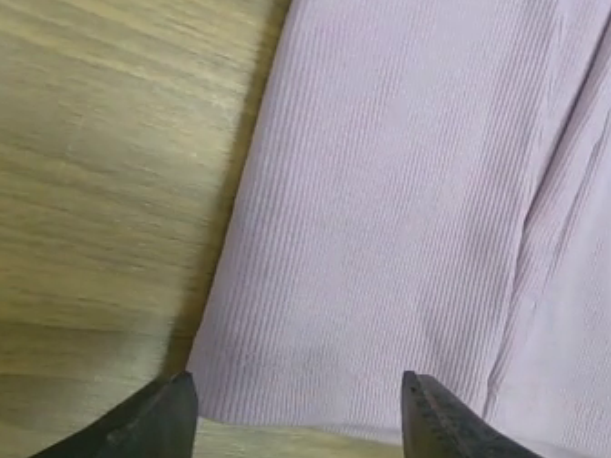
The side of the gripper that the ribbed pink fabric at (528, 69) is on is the right.
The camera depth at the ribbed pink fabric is 0.213 m.
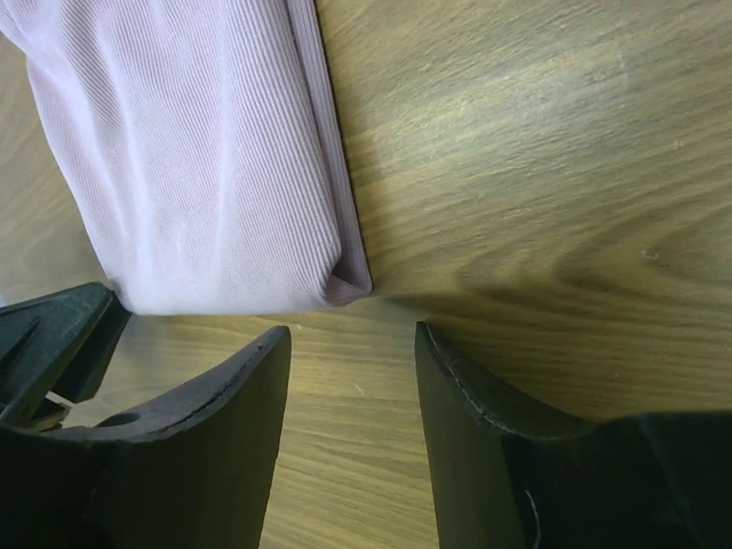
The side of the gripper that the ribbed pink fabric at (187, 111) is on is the left.
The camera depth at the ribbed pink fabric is 0.178 m.
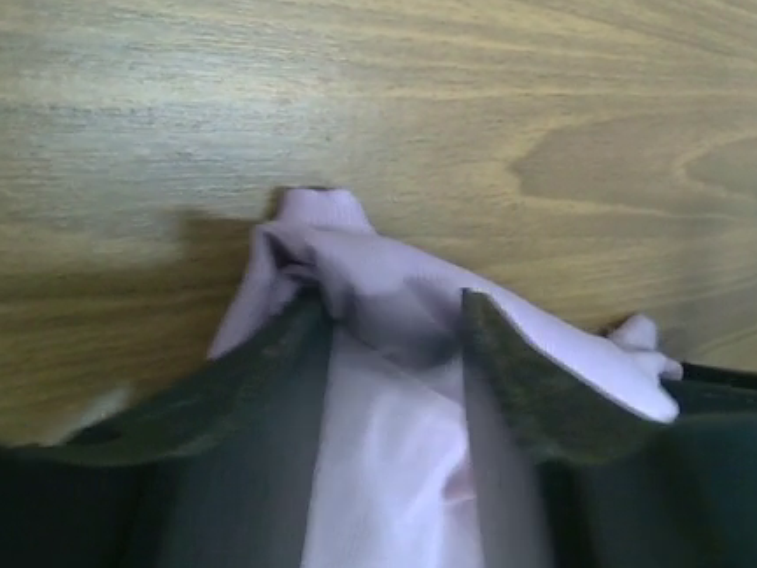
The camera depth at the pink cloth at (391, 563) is 0.192 m.
